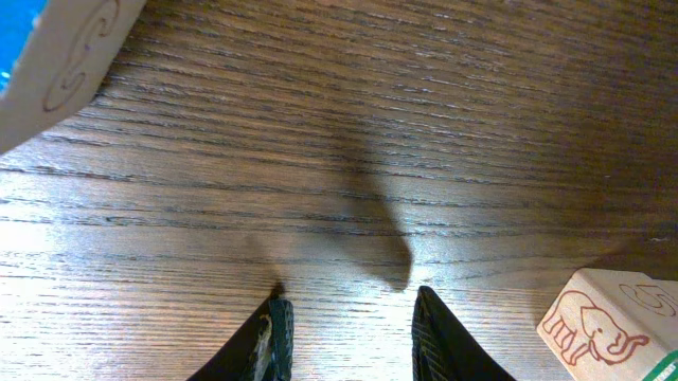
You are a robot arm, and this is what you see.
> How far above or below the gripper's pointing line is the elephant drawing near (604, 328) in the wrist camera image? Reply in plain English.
Offset is 0.8 centimetres down.
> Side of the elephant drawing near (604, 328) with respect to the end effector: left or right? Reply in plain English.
Right.
